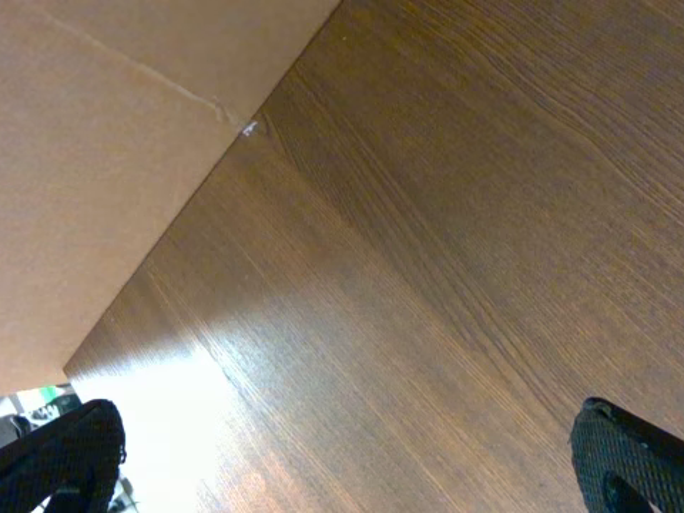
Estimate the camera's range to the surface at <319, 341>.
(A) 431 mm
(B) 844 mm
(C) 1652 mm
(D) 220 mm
A
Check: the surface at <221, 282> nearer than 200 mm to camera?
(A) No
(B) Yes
A
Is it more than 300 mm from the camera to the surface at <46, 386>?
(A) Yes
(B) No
A
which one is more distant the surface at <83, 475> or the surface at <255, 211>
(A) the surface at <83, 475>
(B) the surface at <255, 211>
B
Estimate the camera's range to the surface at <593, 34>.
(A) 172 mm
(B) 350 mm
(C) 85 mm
B
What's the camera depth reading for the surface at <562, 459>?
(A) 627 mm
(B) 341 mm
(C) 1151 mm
B
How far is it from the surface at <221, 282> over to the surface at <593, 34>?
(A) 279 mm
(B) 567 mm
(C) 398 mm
C
